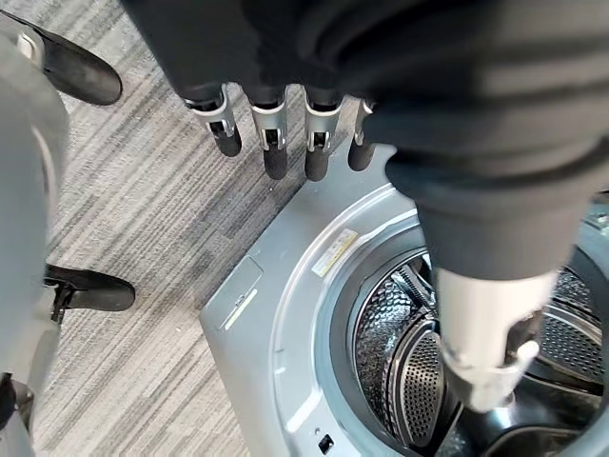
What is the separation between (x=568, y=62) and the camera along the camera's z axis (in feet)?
0.13

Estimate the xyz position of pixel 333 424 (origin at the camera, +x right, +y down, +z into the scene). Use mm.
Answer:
(25, 205, 341)

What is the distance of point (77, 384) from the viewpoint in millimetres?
574

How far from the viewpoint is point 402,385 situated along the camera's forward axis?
494 mm

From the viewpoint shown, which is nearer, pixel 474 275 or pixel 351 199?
pixel 474 275

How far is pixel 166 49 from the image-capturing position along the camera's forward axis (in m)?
0.07

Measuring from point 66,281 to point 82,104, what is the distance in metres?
0.28

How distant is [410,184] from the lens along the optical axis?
0.204 ft

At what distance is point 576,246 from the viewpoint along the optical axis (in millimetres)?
294

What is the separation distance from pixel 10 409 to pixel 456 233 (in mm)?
355

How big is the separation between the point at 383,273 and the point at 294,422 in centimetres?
24.2

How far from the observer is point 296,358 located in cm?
41.9

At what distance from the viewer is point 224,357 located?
0.51m

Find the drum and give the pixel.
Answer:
[419, 382]

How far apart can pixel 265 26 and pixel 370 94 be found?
0.03m

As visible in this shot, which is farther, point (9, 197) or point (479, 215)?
point (9, 197)

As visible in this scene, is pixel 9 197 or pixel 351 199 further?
pixel 351 199

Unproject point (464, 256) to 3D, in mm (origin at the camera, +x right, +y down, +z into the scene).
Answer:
(32, 2, 62)
